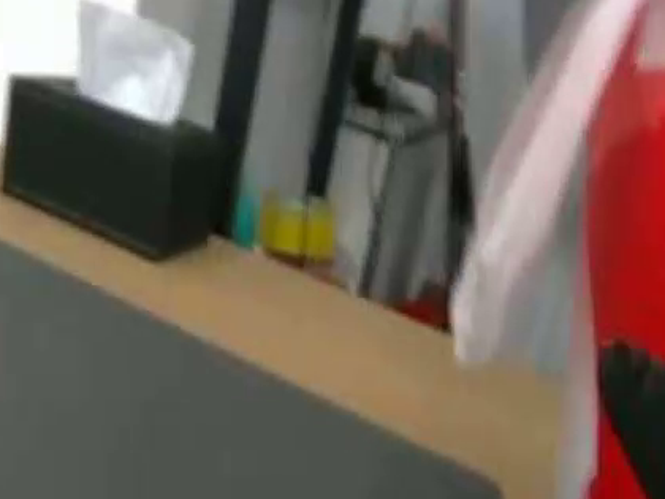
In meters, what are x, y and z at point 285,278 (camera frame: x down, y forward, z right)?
(0.024, 0.820, -0.052)

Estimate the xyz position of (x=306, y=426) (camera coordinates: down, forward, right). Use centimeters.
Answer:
(9.5, 54.4, -2.0)

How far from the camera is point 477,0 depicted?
2756 millimetres

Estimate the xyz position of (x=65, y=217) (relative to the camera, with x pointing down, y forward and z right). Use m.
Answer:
(-0.025, 0.761, -0.272)

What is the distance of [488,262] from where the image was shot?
289mm

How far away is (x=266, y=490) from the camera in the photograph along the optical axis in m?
0.45

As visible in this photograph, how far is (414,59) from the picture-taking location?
2522mm

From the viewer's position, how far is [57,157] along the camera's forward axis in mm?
755

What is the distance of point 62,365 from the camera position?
0.50 m

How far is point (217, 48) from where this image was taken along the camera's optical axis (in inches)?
43.31

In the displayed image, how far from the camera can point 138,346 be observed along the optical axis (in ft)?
1.87

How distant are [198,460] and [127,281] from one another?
0.25 metres

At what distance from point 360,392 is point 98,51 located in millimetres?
380

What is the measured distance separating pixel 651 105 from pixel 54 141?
62.0 centimetres

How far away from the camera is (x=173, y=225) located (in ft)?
2.47

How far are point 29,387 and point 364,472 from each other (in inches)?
8.77

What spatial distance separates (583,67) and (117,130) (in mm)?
552
